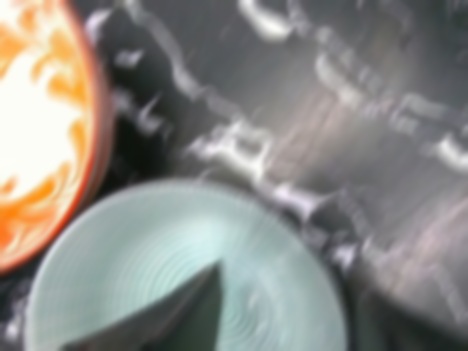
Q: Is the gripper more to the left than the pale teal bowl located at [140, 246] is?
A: nope
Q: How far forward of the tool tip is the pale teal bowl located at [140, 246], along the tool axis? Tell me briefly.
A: Still 1.3 centimetres.
